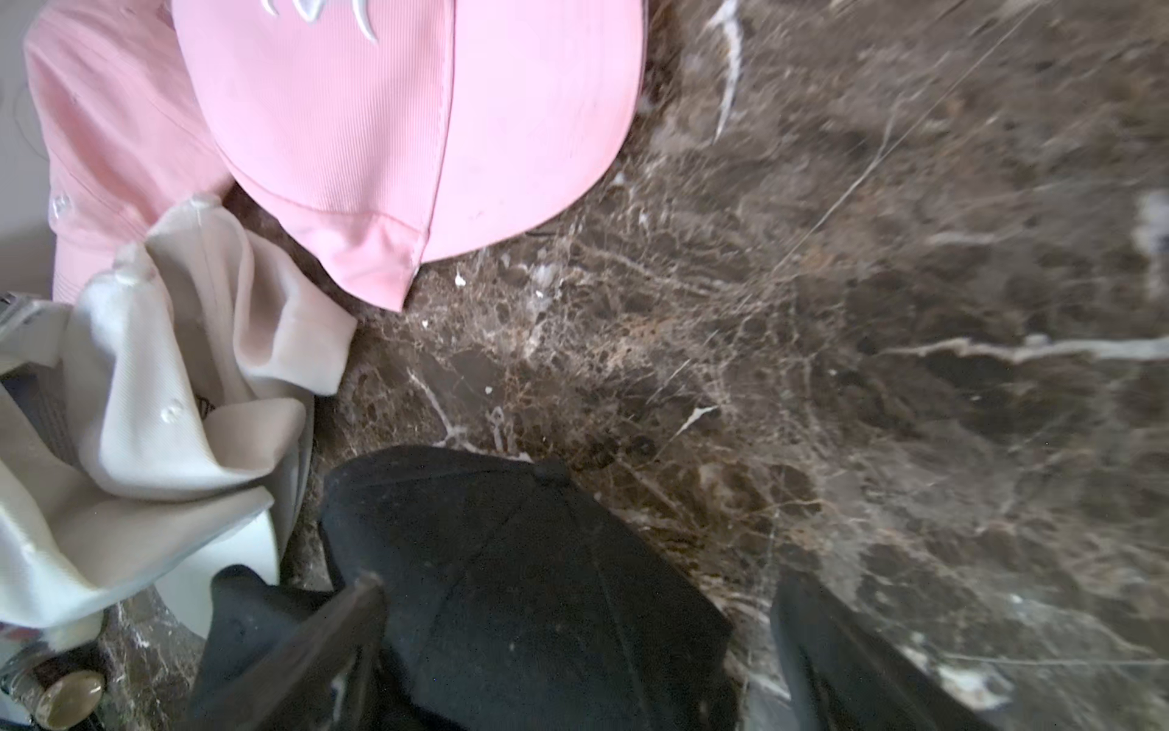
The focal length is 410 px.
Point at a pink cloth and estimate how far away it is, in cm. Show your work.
Position in the image: (416, 143)
Endpoints: (223, 155), (615, 155)
Size in pixels = 615 - 223 = 392 px
Real size ≈ 17.2 cm
Depth = focal length * real size / size in pixels = 410 * 17.2 / 392 = 18.0 cm
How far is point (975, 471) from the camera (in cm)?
12.7
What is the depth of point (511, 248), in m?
0.20
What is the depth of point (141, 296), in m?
0.20
